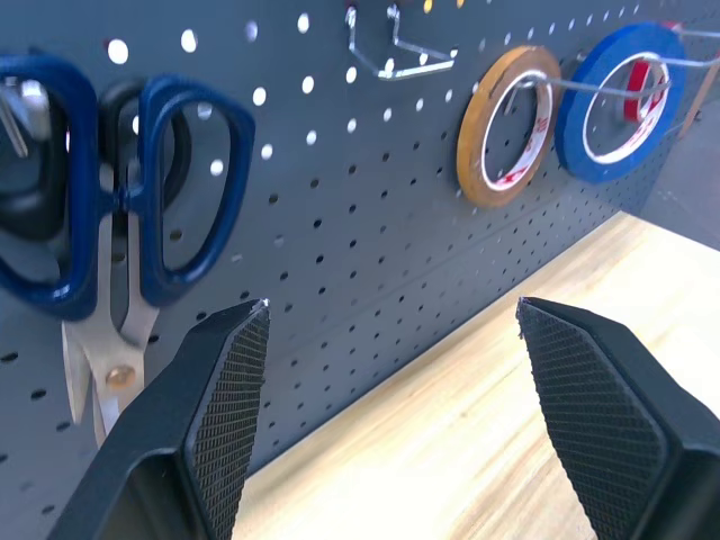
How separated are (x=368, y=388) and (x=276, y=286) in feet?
0.531

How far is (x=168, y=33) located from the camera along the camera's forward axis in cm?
14.6

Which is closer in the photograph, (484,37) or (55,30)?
(55,30)

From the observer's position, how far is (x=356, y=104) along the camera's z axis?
21.2 cm

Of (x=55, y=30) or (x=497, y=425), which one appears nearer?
(x=55, y=30)

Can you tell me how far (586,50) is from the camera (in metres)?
0.326

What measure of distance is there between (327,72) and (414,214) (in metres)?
0.119

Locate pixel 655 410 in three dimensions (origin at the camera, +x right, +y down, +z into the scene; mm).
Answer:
(42, 20, 63)

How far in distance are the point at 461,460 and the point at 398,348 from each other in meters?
0.097

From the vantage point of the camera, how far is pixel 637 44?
332 mm

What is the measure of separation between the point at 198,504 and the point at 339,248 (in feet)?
0.660

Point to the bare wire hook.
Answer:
[388,52]

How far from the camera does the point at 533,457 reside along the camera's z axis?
1.059ft

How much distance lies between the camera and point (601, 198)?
0.518 metres

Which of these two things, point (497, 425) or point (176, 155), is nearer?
point (176, 155)

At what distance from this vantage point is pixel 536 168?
340 millimetres

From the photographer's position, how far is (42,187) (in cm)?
12.3

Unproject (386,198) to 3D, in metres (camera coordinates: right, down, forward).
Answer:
(0.015, -0.043, 0.263)
